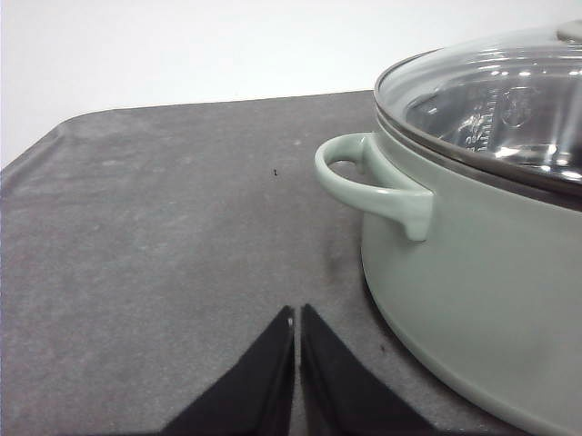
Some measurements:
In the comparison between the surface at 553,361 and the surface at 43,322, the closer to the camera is the surface at 553,361.
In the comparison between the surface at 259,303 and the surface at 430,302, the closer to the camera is the surface at 430,302.
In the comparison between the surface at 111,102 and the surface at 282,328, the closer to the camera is the surface at 282,328.
